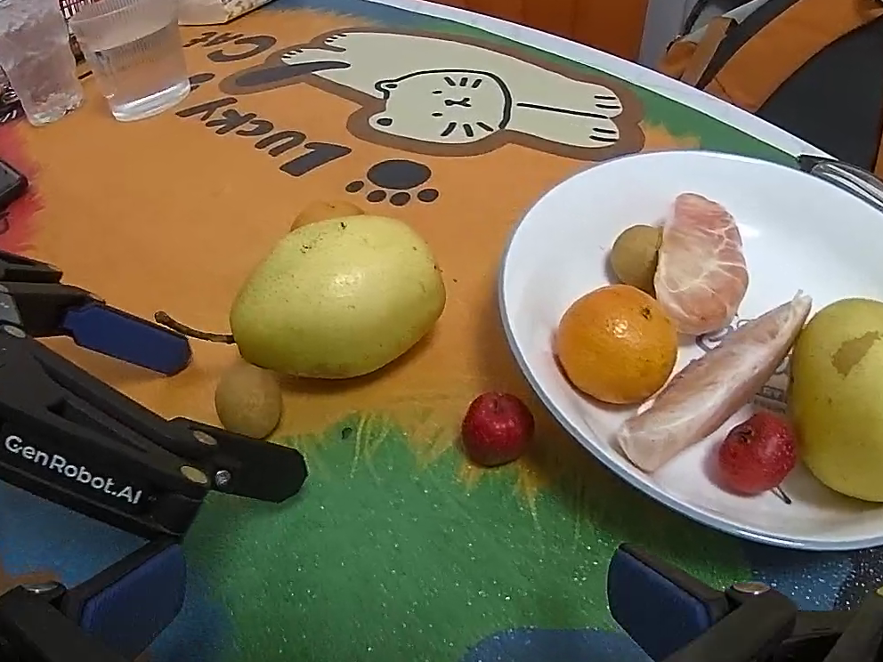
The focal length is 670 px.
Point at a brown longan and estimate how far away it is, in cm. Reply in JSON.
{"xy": [248, 399], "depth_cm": 23.7}
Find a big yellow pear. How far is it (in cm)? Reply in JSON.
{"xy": [337, 296], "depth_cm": 22.5}
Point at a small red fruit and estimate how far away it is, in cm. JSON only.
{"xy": [497, 426], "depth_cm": 21.8}
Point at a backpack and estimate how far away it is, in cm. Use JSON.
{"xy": [836, 58], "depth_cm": 48.1}
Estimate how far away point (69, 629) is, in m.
0.07
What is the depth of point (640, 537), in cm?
20.4
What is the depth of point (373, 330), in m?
0.23
